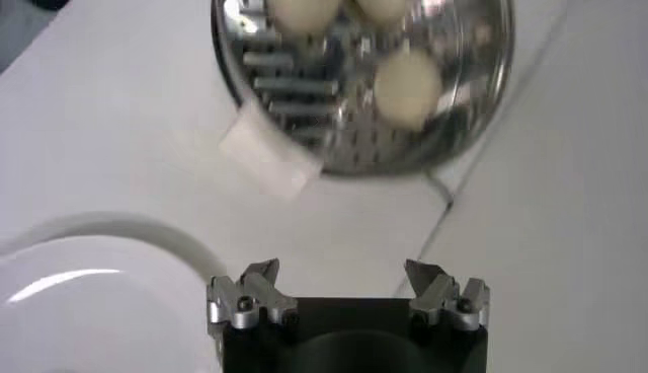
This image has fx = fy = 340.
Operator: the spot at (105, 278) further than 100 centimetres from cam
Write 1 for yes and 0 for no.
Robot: 0
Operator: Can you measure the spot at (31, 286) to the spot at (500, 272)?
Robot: about 71.6 centimetres
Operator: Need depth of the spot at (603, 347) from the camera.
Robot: about 74.1 centimetres
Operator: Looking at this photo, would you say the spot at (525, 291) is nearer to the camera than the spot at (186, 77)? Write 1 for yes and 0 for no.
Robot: 0
